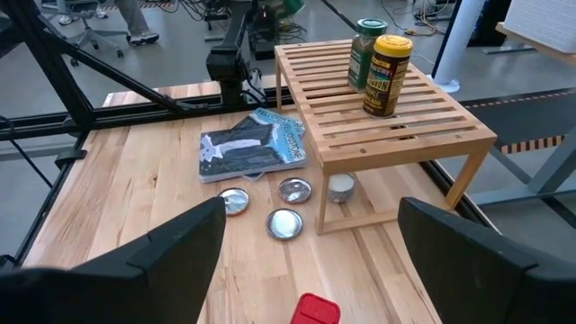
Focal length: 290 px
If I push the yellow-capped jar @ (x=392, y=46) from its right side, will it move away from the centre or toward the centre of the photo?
toward the centre
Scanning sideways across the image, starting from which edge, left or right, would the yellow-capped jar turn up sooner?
right
